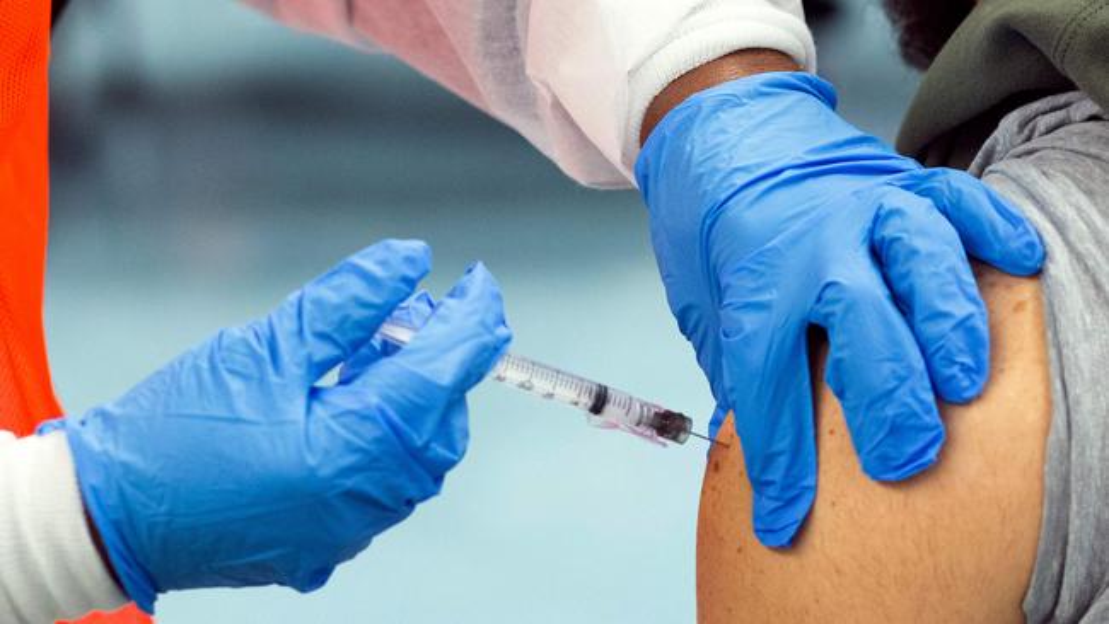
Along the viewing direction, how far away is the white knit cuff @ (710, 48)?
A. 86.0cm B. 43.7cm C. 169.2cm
A
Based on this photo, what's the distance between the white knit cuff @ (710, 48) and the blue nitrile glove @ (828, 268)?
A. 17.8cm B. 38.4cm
A
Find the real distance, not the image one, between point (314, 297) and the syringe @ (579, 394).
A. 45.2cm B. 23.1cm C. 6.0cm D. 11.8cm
D
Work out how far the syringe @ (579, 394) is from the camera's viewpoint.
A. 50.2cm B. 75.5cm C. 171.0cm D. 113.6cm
B
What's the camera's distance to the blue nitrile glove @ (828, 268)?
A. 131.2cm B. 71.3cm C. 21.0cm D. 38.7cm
B
